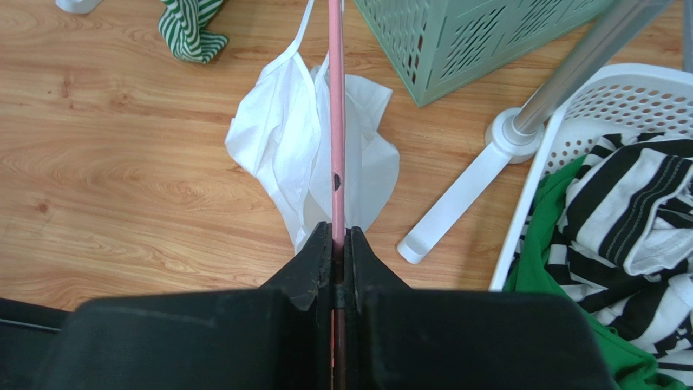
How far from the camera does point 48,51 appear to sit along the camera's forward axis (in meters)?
0.50

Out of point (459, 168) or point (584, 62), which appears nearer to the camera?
point (584, 62)

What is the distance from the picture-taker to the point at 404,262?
0.39 metres

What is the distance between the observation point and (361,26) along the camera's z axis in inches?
17.95

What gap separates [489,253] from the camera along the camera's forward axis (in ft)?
1.26

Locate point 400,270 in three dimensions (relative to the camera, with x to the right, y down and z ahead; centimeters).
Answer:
(6.6, 8.6, 39.1)

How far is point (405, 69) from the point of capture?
410mm

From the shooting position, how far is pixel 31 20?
0.51 metres

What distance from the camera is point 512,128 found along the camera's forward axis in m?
0.37

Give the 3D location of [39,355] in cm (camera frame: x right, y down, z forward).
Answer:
(-35.7, 19.1, 40.8)

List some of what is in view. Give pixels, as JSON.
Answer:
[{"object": "pink wire", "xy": [336, 122]}, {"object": "white fabric", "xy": [281, 138]}]

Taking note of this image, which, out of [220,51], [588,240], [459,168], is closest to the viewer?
[588,240]

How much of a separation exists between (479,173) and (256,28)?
1.132 feet

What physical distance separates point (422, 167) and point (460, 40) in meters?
0.15

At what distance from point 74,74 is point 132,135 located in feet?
0.45

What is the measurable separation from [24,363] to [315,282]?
51.9 cm

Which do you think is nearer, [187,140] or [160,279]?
[160,279]

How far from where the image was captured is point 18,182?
459 millimetres
